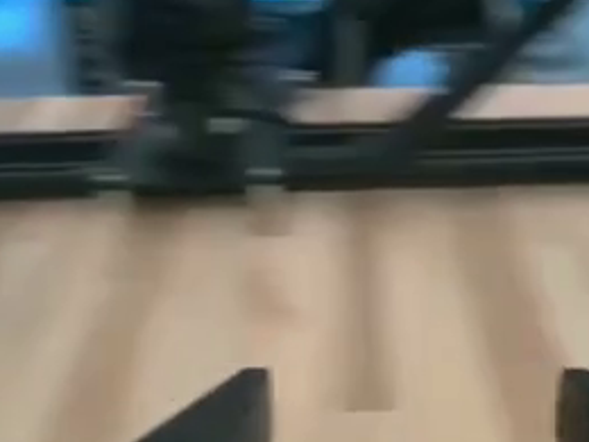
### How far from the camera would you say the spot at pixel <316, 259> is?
0.463 m

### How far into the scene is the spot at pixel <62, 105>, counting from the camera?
0.697 m

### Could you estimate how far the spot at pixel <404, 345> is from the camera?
0.390 m

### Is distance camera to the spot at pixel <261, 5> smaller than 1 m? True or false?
true

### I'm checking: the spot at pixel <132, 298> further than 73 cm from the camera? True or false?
false

